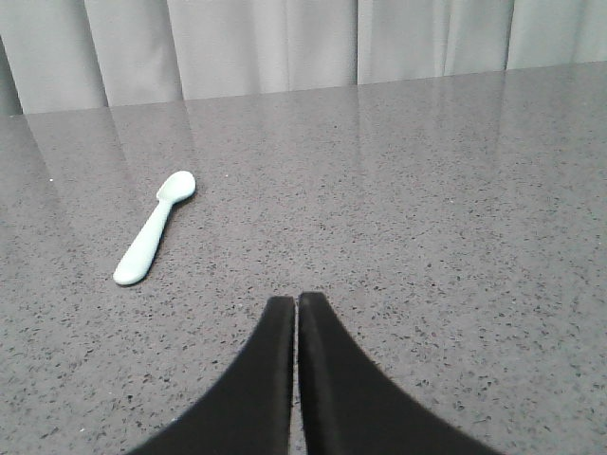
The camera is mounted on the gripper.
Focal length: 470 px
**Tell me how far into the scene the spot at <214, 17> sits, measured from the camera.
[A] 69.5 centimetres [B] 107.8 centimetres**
[A] 69.5 centimetres

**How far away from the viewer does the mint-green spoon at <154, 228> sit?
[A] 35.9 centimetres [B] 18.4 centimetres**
[A] 35.9 centimetres

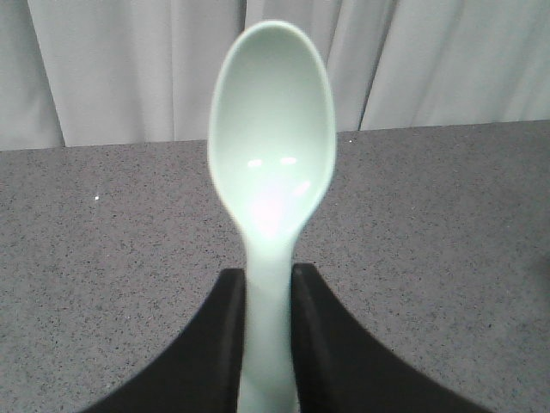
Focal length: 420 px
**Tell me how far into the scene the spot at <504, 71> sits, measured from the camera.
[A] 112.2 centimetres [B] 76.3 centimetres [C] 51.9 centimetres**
[B] 76.3 centimetres

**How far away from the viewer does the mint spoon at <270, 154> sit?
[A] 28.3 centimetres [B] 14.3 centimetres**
[B] 14.3 centimetres

